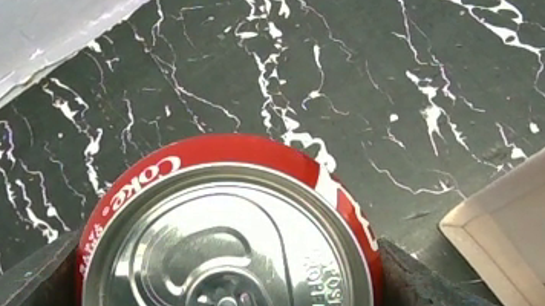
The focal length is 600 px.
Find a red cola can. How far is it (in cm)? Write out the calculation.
Position in the image: (228, 262)
Endpoints: (80, 292), (378, 292)
Apparent size = 378 - 80 = 298 px
Physical size ≈ 5.1 cm
Depth = focal length × physical size / apparent size = 600 × 5.1 / 298 = 10.3 cm
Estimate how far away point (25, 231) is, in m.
0.445
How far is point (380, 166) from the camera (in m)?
0.406
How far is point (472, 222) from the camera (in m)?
0.370
